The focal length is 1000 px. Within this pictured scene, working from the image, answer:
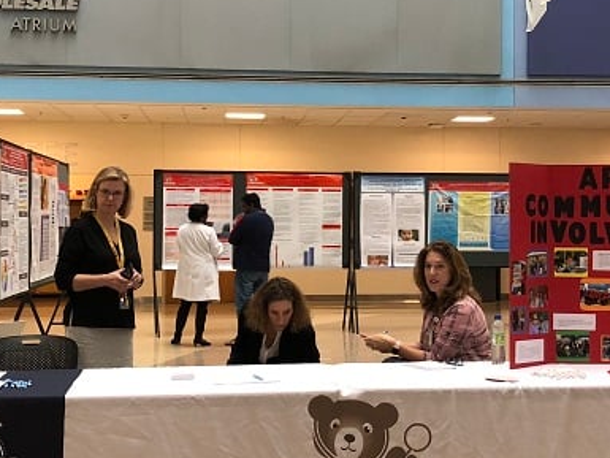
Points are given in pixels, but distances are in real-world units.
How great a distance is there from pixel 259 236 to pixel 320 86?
14.3ft

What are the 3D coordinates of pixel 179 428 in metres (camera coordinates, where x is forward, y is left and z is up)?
(3.58, 0.44, -0.71)

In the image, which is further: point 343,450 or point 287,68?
point 287,68

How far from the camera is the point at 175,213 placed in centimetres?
1197

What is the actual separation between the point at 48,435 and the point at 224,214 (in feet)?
28.1

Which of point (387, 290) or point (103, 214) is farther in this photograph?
point (387, 290)

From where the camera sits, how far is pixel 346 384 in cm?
372

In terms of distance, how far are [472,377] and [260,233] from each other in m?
6.85

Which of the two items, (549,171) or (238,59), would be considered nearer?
(549,171)

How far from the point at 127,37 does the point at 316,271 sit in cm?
512

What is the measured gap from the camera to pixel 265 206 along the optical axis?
38.7ft

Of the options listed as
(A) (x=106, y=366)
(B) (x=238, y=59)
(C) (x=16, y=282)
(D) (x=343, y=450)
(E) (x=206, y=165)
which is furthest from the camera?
(E) (x=206, y=165)

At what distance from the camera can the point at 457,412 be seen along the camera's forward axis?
12.0ft

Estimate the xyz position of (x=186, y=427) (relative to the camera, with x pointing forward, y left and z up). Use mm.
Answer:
(3581, 421, -706)

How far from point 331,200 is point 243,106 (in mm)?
3267

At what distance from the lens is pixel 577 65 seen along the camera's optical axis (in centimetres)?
1448

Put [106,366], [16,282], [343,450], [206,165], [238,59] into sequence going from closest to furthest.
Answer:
[343,450]
[106,366]
[16,282]
[238,59]
[206,165]

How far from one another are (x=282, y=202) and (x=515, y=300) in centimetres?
771

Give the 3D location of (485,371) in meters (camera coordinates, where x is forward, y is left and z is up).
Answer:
(4.06, -0.74, -0.59)

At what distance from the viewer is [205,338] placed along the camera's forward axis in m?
11.6

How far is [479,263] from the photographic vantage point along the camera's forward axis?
12.0 metres

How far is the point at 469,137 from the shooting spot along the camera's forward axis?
17101mm

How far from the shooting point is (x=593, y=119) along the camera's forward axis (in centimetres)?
1601
